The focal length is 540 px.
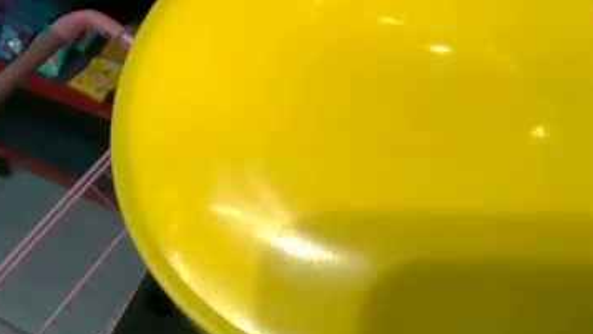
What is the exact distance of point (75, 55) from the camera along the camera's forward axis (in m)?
1.19

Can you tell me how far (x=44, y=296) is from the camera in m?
1.52

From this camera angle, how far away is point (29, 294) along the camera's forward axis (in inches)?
60.37

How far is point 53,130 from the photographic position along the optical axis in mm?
1671

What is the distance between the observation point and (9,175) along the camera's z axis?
69.23 inches

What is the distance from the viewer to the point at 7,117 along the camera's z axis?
1.72 metres
